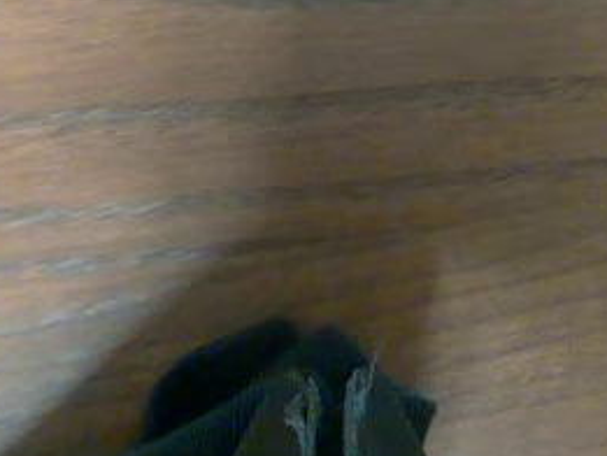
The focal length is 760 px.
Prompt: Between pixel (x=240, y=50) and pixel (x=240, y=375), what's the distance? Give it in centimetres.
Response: 6.4 centimetres

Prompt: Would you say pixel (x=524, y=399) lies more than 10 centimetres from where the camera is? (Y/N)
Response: Y

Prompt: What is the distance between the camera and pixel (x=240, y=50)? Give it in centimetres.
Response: 14.8 centimetres

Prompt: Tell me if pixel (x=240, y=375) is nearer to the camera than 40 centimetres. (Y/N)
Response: Y

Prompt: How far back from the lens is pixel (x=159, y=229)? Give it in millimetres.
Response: 151 millimetres

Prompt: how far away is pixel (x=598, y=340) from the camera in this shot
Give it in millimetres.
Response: 148 millimetres

